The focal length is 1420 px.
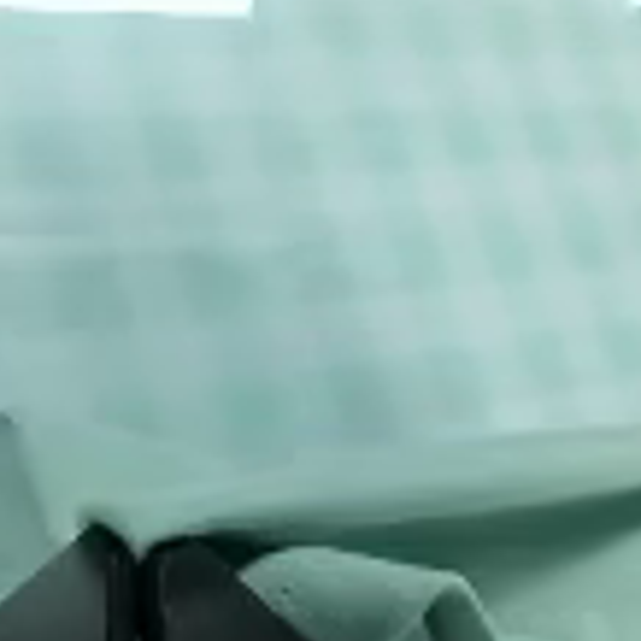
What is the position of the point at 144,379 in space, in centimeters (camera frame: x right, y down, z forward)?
(-8.7, 2.9, 69.3)

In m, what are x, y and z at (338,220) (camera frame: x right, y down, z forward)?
(0.010, -0.057, 0.812)

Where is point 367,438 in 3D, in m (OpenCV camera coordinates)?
(0.025, 0.063, 0.766)

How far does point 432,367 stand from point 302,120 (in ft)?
0.526

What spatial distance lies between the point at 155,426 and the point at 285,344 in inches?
3.95

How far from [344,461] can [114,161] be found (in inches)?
7.80

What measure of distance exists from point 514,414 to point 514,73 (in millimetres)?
245

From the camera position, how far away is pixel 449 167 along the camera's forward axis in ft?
2.894

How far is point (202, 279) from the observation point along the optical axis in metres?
0.738

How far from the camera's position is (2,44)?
71.6 cm

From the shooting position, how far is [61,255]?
69.1 centimetres

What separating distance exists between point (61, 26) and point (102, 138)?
2.60 inches

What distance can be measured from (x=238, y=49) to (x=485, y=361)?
231 mm

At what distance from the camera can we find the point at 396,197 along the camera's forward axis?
84.6 centimetres

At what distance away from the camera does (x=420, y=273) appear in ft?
2.741

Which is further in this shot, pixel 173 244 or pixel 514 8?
pixel 514 8

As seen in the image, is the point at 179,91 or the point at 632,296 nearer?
the point at 179,91

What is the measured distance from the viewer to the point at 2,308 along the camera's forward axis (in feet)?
2.164

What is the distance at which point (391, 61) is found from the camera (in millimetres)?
886

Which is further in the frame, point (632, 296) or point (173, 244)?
point (632, 296)

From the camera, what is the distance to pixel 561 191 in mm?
938
